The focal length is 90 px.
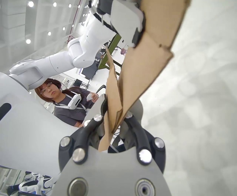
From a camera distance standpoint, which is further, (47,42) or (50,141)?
(47,42)

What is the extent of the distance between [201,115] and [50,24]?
6.65 meters

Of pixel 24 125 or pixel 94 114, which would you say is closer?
pixel 94 114

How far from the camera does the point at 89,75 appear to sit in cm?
534.3

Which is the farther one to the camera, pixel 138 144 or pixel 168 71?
pixel 168 71

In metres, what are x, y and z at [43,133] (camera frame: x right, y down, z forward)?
(-0.251, 0.138, 0.299)

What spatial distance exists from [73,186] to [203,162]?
24.8 cm

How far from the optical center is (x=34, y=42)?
4.09m

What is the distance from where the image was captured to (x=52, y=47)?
17.005 ft

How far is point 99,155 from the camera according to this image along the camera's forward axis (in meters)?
0.06

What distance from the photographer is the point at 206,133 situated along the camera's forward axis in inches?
6.75

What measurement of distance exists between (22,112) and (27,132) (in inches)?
2.60

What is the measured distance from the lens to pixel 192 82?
23.9cm

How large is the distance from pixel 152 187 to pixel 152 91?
0.36 metres

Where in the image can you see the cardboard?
(118, 104)

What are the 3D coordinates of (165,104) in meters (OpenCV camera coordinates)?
(0.173, 0.034, 0.297)

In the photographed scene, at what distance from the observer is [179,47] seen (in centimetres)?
32.2

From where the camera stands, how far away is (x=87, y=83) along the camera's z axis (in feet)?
18.42
